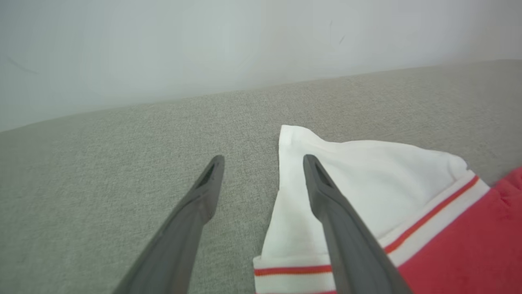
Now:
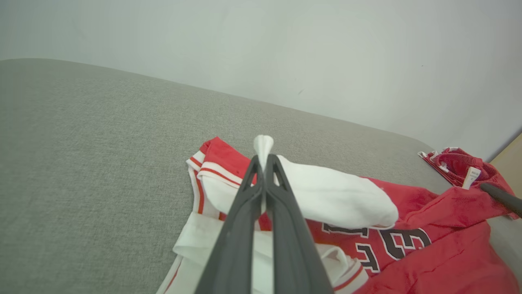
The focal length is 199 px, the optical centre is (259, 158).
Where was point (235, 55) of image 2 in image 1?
[213, 10]
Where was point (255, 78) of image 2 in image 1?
[257, 38]
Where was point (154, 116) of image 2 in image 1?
[72, 270]
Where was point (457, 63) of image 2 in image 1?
out of view
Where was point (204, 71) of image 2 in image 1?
[175, 54]
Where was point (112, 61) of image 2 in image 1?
[45, 88]
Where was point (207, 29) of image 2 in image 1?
out of view
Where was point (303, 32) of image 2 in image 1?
out of view
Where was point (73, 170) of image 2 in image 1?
out of view
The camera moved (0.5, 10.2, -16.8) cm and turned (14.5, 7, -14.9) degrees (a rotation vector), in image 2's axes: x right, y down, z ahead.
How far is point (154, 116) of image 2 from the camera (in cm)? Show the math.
Same point in image 1: (72, 270)
Lens distortion: too large to triangulate
Estimated depth ≈ 23.9 cm
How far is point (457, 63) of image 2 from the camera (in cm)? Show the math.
Same point in image 1: out of view, so can't triangulate
Estimated depth ≈ 57.5 cm
